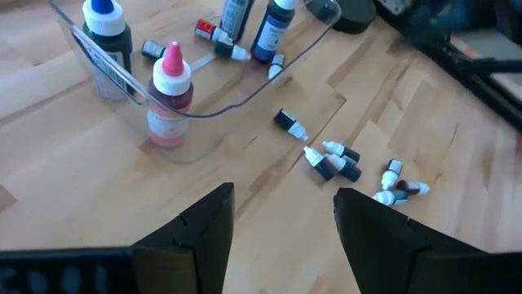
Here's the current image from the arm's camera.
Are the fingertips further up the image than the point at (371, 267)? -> Yes.
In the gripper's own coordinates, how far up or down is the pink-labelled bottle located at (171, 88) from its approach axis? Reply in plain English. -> The gripper's vertical error to the pink-labelled bottle located at (171, 88), expressed in its own frame, is 3.1 centimeters up.
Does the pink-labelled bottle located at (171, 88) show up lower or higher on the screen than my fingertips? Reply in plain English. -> In the camera image, the pink-labelled bottle located at (171, 88) appears higher than the fingertips.
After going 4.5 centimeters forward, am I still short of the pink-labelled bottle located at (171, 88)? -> Yes.
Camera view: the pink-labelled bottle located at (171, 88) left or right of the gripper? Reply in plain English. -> Aligning the TCP with the pink-labelled bottle located at (171, 88) requires a shift to the left.
